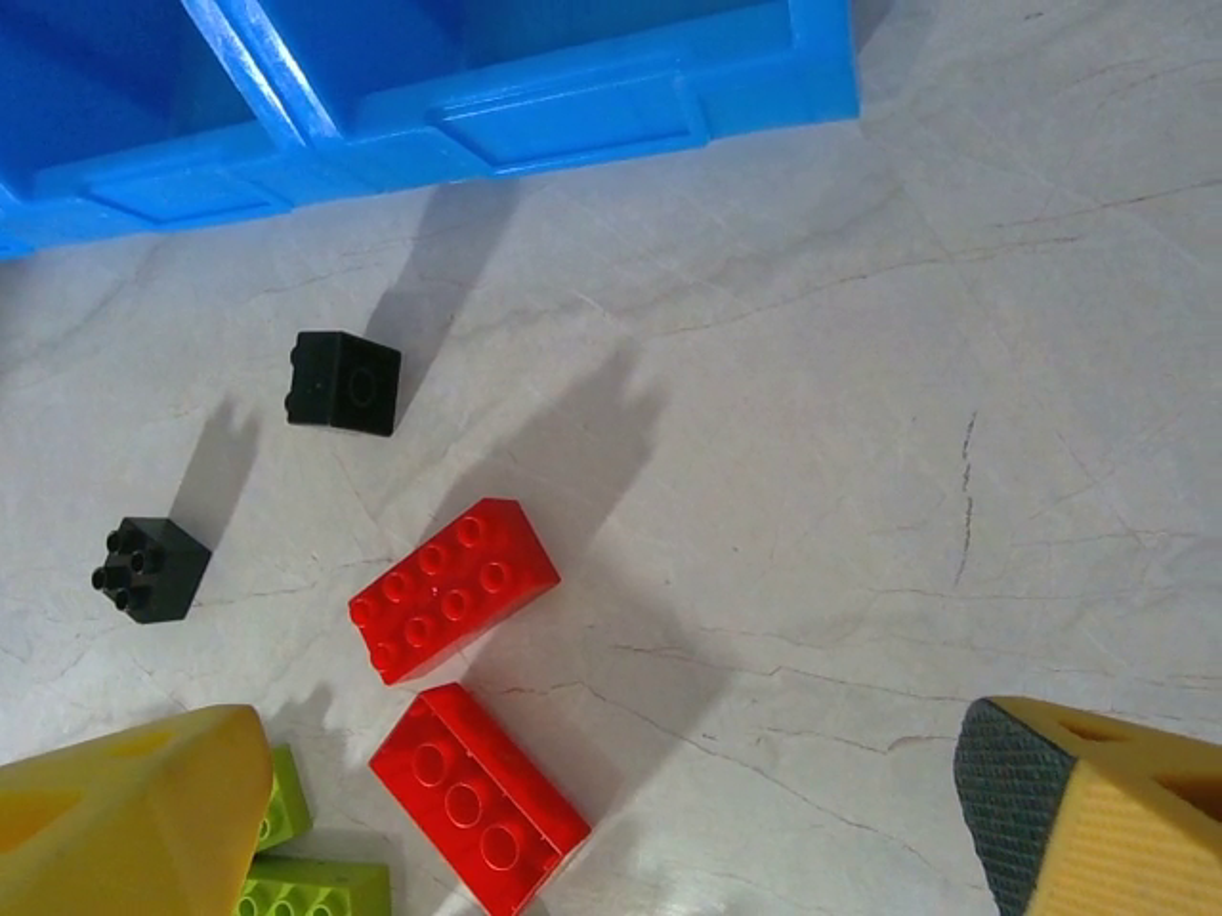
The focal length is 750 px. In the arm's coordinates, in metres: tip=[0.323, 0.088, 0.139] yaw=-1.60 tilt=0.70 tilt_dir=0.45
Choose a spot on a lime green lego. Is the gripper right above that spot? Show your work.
Lime green lego: at (281, 886)
Where the gripper would land: (778, 646)
Offset right in the picture ≈ -0.165 m
Offset up in the picture ≈ -0.082 m
Picture right, in the arm's axes = (cos(yaw), sin(yaw)) = (cos(-1.60), sin(-1.60)) = (-0.029, -1.000)
Picture up, in the arm's axes = (-sin(yaw), cos(yaw)) = (1.000, -0.029)
Move = offset right × picture right + offset up × picture up = -0.165 × (-0.029, -1.000) + (-0.082) × (1.000, -0.029) = (-0.077, 0.167) m
Goal = tip + move = (0.323, 0.088) + (-0.077, 0.167) = (0.246, 0.255) m
Length of the move = √((-0.077)² + 0.167²) = 0.184 m
Lined up (within 0.02 m)? 0.184 ≥ 0.02, so no
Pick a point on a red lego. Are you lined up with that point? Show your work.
Red lego: at (485, 567)
Where the gripper would land: (778, 646)
Offset right in the picture ≈ -0.081 m
Offset up in the picture ≈ 0.023 m
Picture right, in the arm's axes = (cos(yaw), sin(yaw)) = (cos(-1.60), sin(-1.60)) = (-0.029, -1.000)
Picture up, in the arm's axes = (-sin(yaw), cos(yaw)) = (1.000, -0.029)
Move = offset right × picture right + offset up × picture up = -0.081 × (-0.029, -1.000) + 0.023 × (1.000, -0.029) = (0.025, 0.080) m
Goal = tip + move = (0.323, 0.088) + (0.025, 0.080) = (0.348, 0.168) m
Length of the move = √(0.025² + 0.080²) = 0.084 m
Lined up (within 0.02 m)? 0.084 ≥ 0.02, so no
